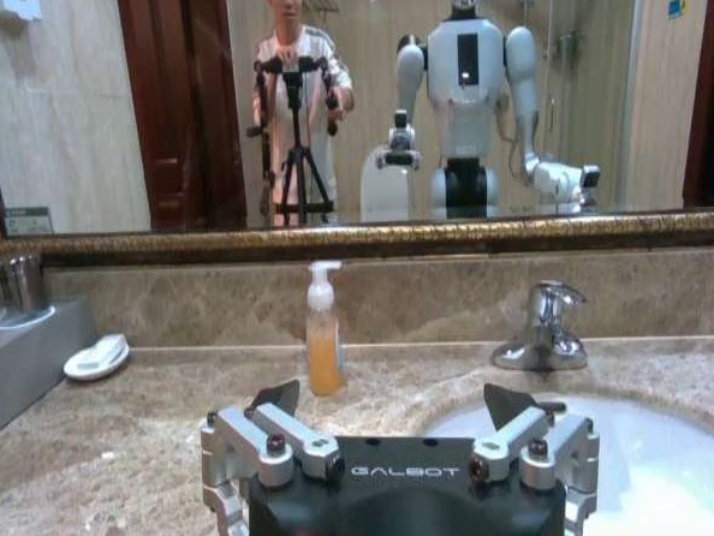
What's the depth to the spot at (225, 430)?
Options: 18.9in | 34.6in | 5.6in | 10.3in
5.6in
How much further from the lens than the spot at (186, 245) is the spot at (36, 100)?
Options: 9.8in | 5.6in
9.8in
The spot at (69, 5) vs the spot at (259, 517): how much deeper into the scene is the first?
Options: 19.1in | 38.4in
38.4in
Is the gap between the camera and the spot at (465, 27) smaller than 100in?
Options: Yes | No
Yes
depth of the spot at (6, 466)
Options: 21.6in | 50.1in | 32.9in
21.6in
